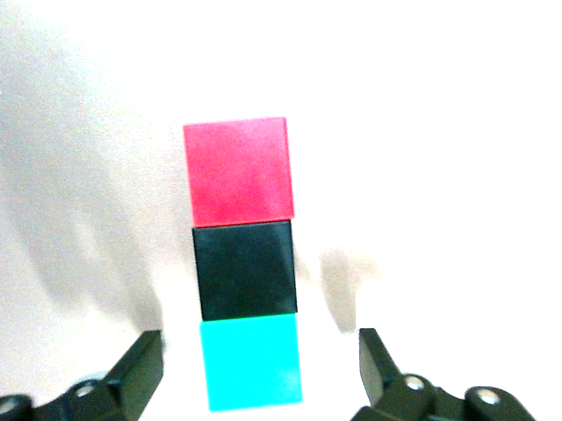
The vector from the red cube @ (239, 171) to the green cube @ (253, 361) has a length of 3 inches.
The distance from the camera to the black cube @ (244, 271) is 5 inches.
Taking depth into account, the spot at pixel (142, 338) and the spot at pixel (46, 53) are 5 inches apart.
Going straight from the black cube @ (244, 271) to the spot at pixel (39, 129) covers 4 inches.
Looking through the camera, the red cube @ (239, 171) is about 4 inches away.
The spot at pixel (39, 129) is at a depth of 6 inches.
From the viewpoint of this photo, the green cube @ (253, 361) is 5 inches away.
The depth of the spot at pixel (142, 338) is 5 inches.
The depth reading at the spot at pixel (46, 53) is 6 inches.
